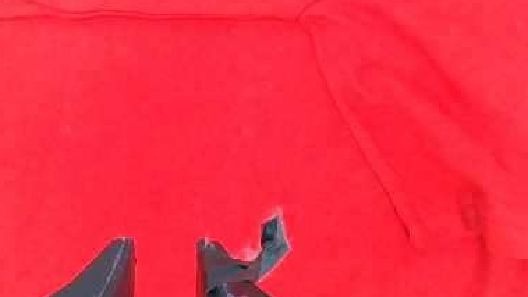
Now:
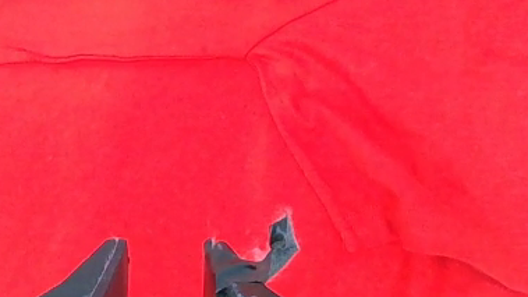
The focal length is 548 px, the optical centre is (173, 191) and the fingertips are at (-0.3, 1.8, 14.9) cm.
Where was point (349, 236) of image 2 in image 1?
[417, 229]
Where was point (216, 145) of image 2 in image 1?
[260, 120]
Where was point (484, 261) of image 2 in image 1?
out of view
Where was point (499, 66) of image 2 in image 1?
out of view
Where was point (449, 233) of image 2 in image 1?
out of view
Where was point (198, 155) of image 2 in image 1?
[239, 131]
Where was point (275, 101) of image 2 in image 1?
[333, 70]
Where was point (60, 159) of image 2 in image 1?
[78, 131]
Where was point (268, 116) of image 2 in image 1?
[323, 88]
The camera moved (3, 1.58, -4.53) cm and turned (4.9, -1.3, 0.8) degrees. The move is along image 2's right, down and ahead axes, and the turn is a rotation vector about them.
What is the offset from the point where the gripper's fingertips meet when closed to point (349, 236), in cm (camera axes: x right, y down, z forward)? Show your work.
Match in image 1: (417, 229)
Lens distortion: small
Without the rotation = (417, 229) rotated by (-4.9, 1.3, -0.8) degrees = (435, 274)
Disparity in x = 435 - 349 = 86 px
Pixels from centre = 435 - 173 = 262 px
Depth = (focal length × move right - pixels from centre × move ahead) / disparity = (548 × 3 - 262 × (-4.53)) / 86 = (1644 - (-1186.86)) / 86 = 2830.86 / 86 = 32.9 cm
Right of the camera = (x - centre x) × depth / focal length = (349 - 173) × 32.9 / 548 = 10.6 cm
Down from the camera = (y - centre y) × depth / focal length = (236 - 191) × 32.9 / 548 = 2.7 cm
Offset = (right, down, depth) - fingertips = (10.6, 2.7, 32.9) - (-0.3, 1.8, 14.9) = (10.9, 0.9, 18.0) cm
Between the fingers? no
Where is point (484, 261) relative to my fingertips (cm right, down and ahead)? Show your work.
Match in image 1: out of view, so can't triangulate
Depth by eye ≈ 29.1 cm
Right of the camera ≈ 16.7 cm
Down from the camera ≈ 3.7 cm
Offset = (right, down, depth) - fingertips = (16.7, 3.7, 29.1) - (-0.3, 1.8, 14.9) = (17.0, 1.9, 14.2) cm
Between the fingers? no
